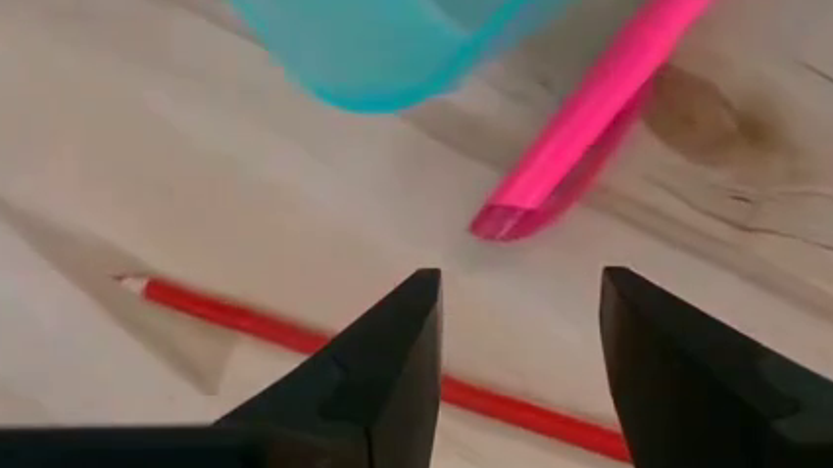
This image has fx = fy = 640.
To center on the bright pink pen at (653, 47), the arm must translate right.
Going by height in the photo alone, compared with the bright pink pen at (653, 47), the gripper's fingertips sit lower.
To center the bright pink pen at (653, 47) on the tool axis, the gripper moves 3.0 cm to the right and 3.5 cm up.
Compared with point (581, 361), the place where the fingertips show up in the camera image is higher.
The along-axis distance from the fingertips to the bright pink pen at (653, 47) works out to 4.5 cm.
